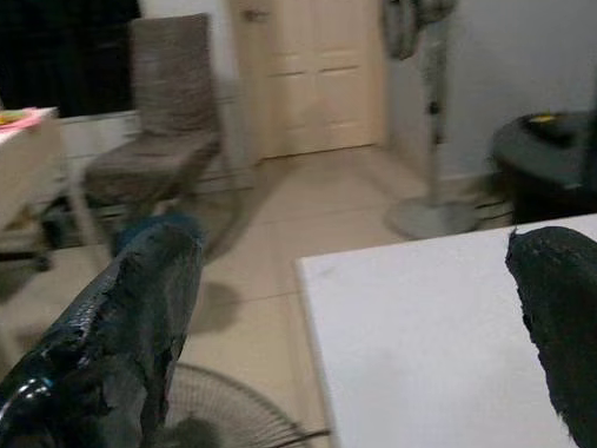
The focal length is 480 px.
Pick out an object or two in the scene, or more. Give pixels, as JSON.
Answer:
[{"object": "standing fan", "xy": [415, 10]}, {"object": "chair", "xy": [165, 103]}]

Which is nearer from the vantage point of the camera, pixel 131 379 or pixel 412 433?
pixel 131 379

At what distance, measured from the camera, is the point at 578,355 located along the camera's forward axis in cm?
7.7

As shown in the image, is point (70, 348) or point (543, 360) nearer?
point (70, 348)

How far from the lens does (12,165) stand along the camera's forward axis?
3.064 ft

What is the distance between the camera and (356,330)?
36.1 centimetres

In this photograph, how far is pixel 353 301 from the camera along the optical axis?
1.279 ft

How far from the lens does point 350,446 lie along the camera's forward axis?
275 millimetres

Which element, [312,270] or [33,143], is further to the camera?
[33,143]

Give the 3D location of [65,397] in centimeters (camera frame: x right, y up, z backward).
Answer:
(-3.0, -2.2, -6.3)

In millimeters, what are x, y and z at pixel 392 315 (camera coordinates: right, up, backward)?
(73, -71, -370)

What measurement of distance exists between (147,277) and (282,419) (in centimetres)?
52.2

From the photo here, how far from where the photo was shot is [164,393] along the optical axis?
79mm

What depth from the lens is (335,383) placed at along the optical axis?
316 mm

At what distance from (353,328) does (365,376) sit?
0.155 feet

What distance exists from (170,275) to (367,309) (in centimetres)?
31.2

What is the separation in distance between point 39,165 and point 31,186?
63 millimetres

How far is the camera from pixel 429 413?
28.8cm
